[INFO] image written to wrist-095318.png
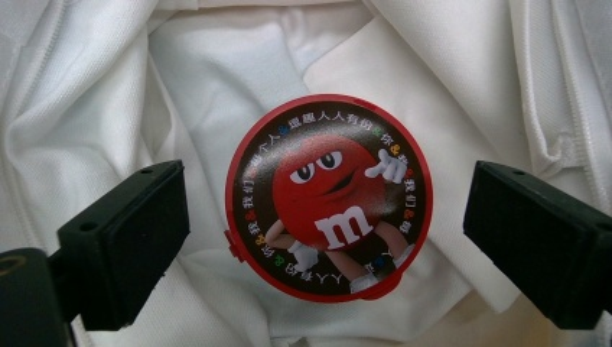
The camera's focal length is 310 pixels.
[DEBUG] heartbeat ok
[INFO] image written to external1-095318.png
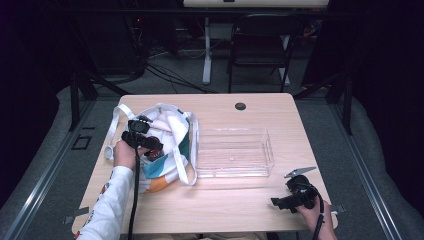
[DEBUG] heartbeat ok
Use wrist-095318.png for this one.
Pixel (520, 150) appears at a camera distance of 148 mm.
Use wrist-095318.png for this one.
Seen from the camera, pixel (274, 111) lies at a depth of 98 mm.
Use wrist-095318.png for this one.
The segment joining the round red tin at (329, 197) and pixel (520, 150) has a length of 111 mm.
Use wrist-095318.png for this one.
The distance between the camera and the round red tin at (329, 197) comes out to 93 mm.
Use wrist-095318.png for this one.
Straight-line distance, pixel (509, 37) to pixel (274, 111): 118 mm.
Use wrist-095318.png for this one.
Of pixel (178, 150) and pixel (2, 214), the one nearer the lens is pixel (2, 214).
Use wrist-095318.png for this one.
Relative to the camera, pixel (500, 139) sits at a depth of 151 mm.
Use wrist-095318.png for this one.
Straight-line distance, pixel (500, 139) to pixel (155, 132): 170 mm.
